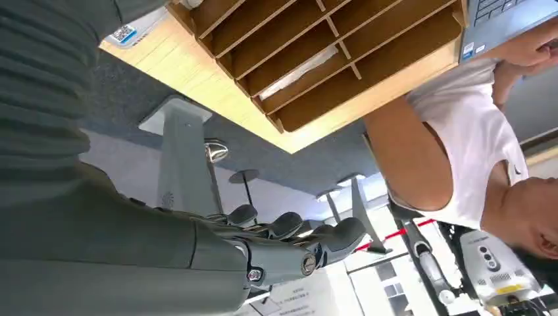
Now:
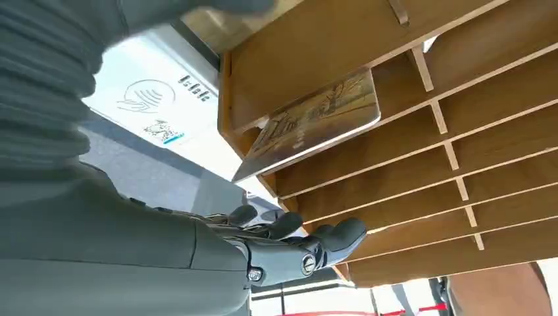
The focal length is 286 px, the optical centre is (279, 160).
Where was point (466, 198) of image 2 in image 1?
[337, 34]
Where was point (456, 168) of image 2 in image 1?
[323, 10]
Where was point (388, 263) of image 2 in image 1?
[307, 109]
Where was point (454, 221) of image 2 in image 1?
[338, 59]
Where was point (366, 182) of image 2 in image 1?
[273, 37]
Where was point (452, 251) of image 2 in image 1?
[344, 86]
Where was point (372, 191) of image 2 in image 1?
[277, 41]
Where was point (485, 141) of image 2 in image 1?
out of view
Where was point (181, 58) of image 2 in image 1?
out of view
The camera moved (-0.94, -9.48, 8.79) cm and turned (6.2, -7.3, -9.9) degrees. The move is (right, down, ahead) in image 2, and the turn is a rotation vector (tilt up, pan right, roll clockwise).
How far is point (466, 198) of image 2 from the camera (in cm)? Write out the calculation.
In image 1: (337, 34)
Lens distortion: small
With the camera's turn undone = (337, 34) rotated by (-6.2, 7.3, 9.9) degrees = (391, 80)
Disparity in y = 80 - 198 = -118 px
Pixels from centre = 80 - 160 = -80 px
Depth = (focal length · move down - pixels from centre · move ahead) / disparity = (286 · (-9.48) - (-80) · 8.79) / (-118) = (-2711.28 - (-703.2)) / (-118) = -2008.08 / (-118) = 17.0 cm
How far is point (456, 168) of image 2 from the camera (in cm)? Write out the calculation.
In image 1: (323, 10)
Lens distortion: small
With the camera's turn undone = (323, 10) rotated by (-6.2, 7.3, 9.9) degrees = (381, 56)
Disparity in y = 56 - 168 = -112 px
Pixels from centre = 56 - 160 = -104 px
Depth = (focal length · move down - pixels from centre · move ahead) / disparity = (286 · (-9.48) - (-104) · 8.79) / (-112) = (-2711.28 - (-914.16)) / (-112) = -1797.12 / (-112) = 16.0 cm
